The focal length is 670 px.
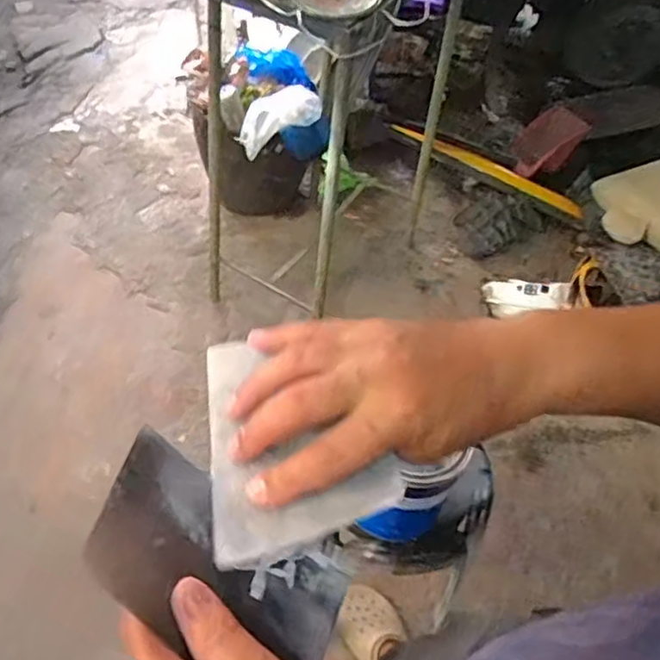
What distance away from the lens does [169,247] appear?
207.7 centimetres

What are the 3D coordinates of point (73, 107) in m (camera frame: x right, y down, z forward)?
(-1.030, -0.896, 2.558)

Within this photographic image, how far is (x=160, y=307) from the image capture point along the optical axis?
189.9 cm

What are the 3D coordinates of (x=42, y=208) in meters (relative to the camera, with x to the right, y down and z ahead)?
(-0.971, -0.413, 2.143)

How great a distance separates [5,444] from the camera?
65.60 inches

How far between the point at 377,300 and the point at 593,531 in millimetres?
870

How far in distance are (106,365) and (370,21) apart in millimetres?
1214

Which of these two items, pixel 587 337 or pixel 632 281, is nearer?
pixel 587 337

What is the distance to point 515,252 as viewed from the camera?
7.055 ft

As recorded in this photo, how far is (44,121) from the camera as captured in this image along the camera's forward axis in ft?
8.267

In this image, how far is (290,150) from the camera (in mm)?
1973

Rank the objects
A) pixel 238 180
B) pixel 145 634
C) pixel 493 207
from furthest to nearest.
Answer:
pixel 493 207, pixel 238 180, pixel 145 634

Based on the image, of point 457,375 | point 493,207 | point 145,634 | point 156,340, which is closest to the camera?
point 145,634

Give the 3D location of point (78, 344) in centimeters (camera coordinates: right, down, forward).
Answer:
(-74.6, 4.2, 190.2)

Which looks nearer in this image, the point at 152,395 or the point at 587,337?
the point at 587,337

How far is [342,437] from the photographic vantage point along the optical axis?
333 mm

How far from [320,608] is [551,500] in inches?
55.20

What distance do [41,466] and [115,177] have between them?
115.4cm

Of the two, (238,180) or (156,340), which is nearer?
(156,340)

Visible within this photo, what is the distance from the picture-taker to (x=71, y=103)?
258.2 cm

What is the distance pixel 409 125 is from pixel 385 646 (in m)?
1.641

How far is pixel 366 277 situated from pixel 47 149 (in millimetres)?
1302

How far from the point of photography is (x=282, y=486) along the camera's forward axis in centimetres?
33.7
